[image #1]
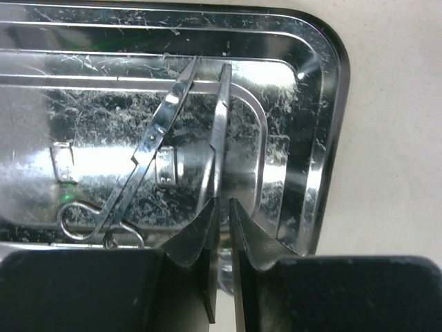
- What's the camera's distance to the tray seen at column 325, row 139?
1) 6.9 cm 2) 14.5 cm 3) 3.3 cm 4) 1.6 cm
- 2)
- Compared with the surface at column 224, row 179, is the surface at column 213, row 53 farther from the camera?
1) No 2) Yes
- 1)
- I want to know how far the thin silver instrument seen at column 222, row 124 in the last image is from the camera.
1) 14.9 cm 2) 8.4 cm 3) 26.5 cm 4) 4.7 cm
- 1)
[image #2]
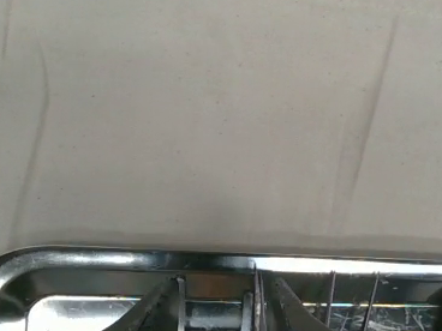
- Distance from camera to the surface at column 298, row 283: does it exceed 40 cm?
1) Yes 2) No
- 2)
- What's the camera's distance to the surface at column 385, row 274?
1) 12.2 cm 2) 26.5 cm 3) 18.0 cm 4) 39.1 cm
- 3)
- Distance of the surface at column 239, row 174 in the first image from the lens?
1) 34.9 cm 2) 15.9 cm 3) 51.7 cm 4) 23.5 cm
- 2)
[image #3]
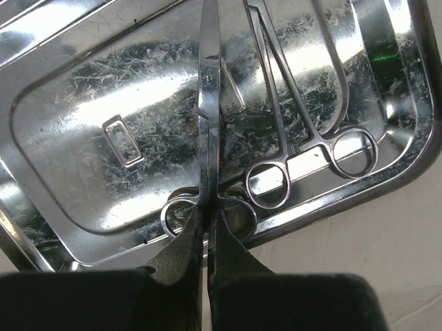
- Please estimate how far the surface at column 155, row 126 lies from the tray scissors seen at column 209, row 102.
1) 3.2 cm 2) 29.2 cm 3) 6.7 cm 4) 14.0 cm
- 1)
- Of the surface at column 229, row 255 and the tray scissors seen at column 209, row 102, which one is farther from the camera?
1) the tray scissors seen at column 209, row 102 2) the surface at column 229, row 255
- 1)
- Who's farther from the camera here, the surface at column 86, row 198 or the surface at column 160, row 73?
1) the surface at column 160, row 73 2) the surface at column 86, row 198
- 2)
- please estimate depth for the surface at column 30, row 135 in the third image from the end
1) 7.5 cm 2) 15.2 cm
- 2)
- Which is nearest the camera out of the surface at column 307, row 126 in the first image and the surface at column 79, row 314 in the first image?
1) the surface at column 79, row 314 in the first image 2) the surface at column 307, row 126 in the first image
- 1)
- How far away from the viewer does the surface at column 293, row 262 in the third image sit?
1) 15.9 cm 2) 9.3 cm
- 1)
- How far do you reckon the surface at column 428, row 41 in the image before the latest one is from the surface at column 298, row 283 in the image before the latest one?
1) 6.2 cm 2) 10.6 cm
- 2)
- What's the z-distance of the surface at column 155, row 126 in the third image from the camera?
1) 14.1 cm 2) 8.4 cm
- 1)
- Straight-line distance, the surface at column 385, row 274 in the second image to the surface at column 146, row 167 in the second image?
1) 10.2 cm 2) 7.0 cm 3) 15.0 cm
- 1)
